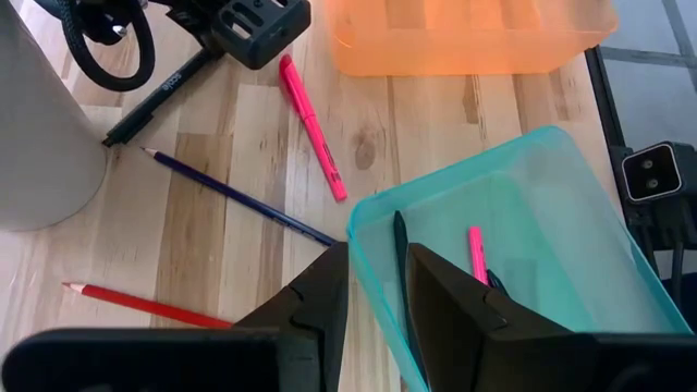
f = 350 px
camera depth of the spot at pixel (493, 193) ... 31.6 centimeters.
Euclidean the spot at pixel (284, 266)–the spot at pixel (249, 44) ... 15.5 centimeters.
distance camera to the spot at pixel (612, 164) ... 34.8 centimeters.
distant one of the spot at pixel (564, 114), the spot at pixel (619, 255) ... The spot at pixel (564, 114).
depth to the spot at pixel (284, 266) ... 26.7 centimeters.
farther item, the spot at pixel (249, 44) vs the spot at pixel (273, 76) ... The spot at pixel (273, 76).
